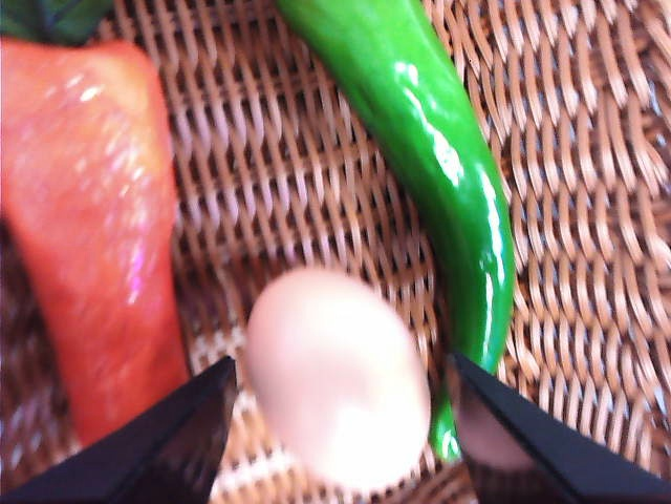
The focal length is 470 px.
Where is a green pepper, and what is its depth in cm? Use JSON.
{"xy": [446, 188], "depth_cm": 12.9}
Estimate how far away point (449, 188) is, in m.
0.13
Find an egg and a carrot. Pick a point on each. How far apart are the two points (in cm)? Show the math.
Egg: at (337, 390), depth: about 11.3 cm
Carrot: at (90, 243), depth: about 10.1 cm
Gap across the image: about 6.2 cm
Depth gap = 11.3 - 10.1 = 1.2 cm
Straight-line distance = sqrt(gap across the image^2 + depth gap^2) = sqrt(6.2^2 + 1.2^2) = 6.3 cm
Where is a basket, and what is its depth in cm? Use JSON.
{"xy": [294, 198], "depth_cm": 14.5}
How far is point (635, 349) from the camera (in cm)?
14.4
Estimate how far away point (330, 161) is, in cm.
14.6
